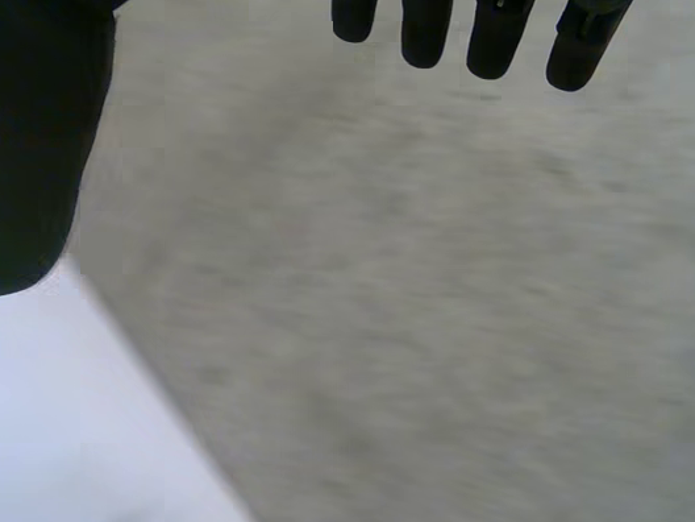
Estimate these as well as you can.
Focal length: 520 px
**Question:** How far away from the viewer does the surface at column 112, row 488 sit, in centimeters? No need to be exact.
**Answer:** approximately 48cm

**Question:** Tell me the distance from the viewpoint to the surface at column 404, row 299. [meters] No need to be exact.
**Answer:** approximately 0.64m

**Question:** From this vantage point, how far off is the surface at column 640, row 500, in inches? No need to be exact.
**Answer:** approximately 23in

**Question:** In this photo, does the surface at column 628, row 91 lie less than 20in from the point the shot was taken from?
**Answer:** no

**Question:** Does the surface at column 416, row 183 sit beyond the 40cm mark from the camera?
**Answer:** yes

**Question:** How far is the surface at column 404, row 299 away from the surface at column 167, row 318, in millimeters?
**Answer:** approximately 319mm

